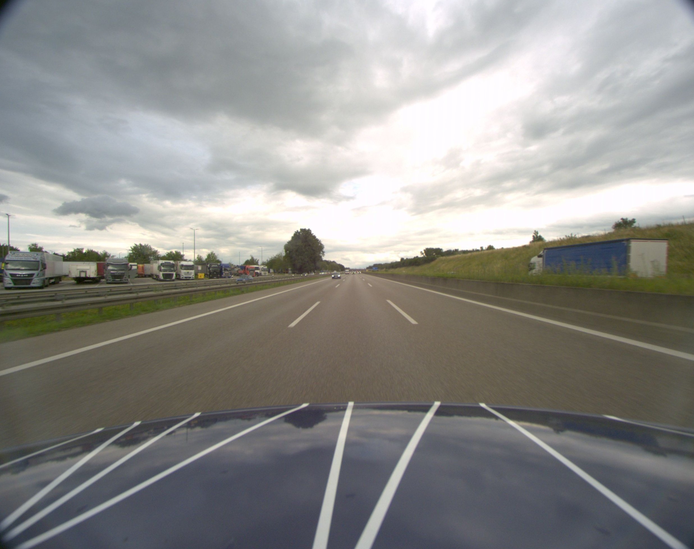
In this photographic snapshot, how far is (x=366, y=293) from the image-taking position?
18595 mm

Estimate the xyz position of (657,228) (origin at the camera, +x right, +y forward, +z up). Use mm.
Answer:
(45405, 36436, 6750)

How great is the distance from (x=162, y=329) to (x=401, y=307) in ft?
28.3

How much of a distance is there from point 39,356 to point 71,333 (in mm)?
2859

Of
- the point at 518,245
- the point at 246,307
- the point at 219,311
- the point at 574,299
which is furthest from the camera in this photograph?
the point at 518,245

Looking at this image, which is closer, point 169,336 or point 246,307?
point 169,336

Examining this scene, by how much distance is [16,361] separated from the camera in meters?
5.38

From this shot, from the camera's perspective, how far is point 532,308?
8456 millimetres

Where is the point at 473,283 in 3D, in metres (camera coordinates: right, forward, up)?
(6.52, 12.99, -0.44)

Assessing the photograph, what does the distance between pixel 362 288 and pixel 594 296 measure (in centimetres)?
1721

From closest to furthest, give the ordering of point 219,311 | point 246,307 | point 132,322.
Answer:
point 132,322 → point 219,311 → point 246,307

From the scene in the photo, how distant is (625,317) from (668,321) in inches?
29.6

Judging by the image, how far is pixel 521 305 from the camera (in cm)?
902

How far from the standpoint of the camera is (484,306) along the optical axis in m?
10.6

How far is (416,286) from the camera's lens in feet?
77.8

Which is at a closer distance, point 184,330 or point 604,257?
point 184,330

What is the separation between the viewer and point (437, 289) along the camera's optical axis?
1828 cm

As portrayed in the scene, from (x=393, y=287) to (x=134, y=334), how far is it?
19.8m

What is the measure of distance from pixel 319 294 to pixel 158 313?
9626 mm

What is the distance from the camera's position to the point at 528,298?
8747 millimetres

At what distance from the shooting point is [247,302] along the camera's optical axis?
1502 cm

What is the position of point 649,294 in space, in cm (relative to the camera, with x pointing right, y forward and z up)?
(682, 562, -45)

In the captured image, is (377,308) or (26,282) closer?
(377,308)
